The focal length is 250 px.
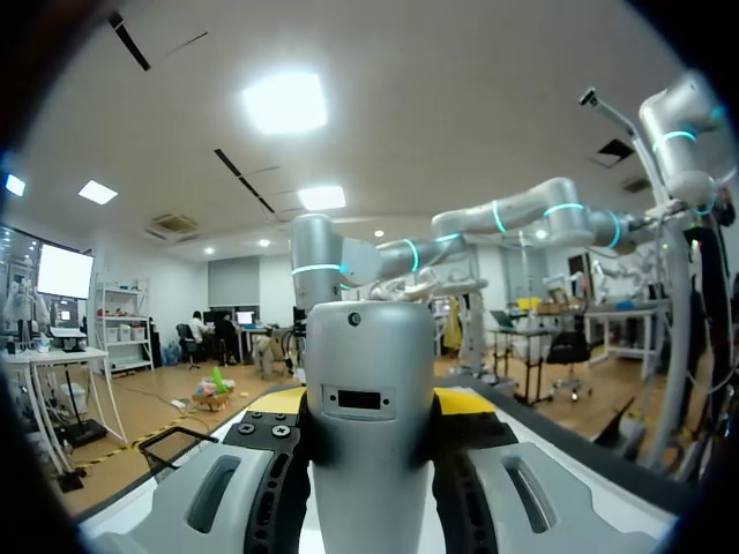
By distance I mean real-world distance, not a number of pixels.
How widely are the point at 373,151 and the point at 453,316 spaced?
3.214 m

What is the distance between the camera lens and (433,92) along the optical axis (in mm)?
1496

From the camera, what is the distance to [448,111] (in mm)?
1710

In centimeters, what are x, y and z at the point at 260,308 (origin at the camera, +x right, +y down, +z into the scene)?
(-245.4, 49.1, 481.0)

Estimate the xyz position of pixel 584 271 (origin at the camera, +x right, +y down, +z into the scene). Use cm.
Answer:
(436.1, -29.1, 370.9)

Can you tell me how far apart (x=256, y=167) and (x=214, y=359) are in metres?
4.194

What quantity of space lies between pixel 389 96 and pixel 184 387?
13.739 feet

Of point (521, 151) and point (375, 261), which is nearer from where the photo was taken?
point (375, 261)

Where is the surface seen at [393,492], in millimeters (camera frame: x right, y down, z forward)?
(7, 77, 67)

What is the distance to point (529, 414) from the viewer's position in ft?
1.231

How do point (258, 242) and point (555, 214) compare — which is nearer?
point (555, 214)

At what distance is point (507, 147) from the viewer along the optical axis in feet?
6.999

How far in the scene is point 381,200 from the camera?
3545 mm

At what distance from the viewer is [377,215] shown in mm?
4067

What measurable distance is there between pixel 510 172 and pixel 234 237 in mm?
4713

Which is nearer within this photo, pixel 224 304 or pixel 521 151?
pixel 521 151

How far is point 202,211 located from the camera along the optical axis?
2.960 m

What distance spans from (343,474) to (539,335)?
2174mm

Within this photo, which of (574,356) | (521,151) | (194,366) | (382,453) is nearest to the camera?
(382,453)

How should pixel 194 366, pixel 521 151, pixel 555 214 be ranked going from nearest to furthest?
pixel 555 214 → pixel 521 151 → pixel 194 366

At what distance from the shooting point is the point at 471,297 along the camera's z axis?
88.24 inches

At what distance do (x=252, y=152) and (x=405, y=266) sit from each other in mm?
2317

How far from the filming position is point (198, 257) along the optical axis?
15.269 feet
